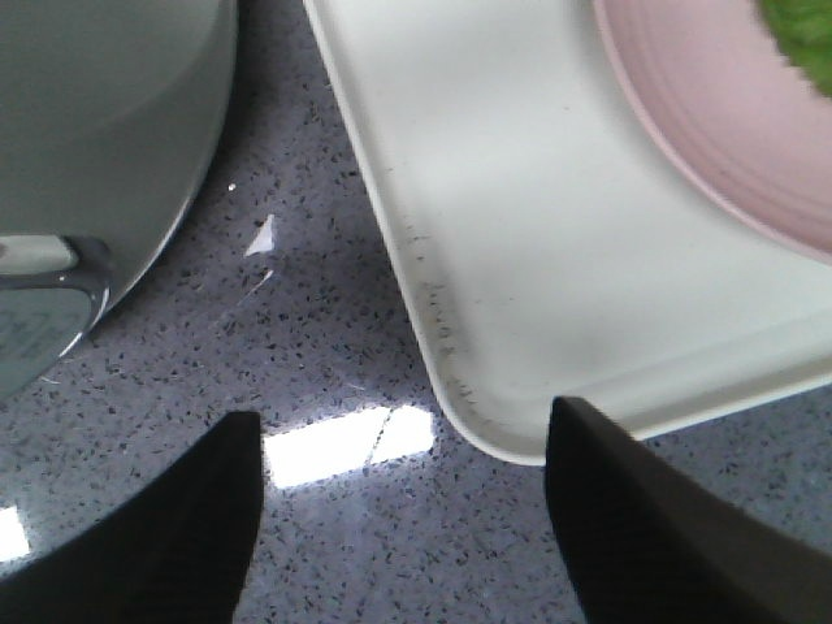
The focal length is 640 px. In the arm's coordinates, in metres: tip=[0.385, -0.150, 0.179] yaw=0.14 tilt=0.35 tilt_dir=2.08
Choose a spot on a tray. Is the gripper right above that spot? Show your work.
Tray: at (564, 267)
Going straight down, the gripper lands at: (432, 355)
Error right in the image ≈ 0.045 m
Error up in the image ≈ 0.031 m
Image right, in the arm's axes = (cos(yaw), sin(yaw)) = (cos(0.14), sin(0.14)) = (0.990, 0.140)
Image up, in the arm's axes = (-sin(yaw), cos(yaw)) = (-0.140, 0.990)
Move = error right × image right + error up × image up = 0.045 × (0.990, 0.140) + 0.031 × (-0.140, 0.990) = (0.040, 0.037) m
Goal = tip + move = (0.385, -0.150) + (0.040, 0.037) = (0.425, -0.113) m
Length of the move = √(0.040² + 0.037²) = 0.054 m
Lined up (within 0.02 m)? 0.054 ≥ 0.02, so no
